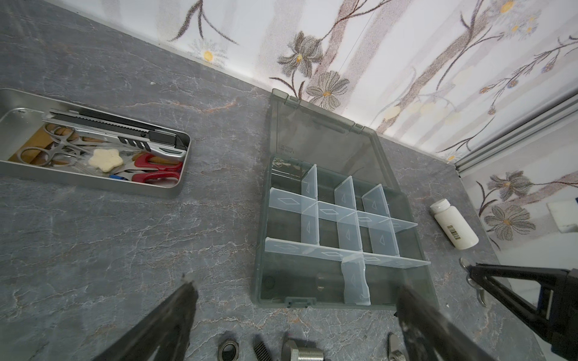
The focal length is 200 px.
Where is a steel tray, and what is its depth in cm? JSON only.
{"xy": [94, 184], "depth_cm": 23.3}
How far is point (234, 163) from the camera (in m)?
0.336
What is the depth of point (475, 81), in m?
0.508
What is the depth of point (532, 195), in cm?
57.1
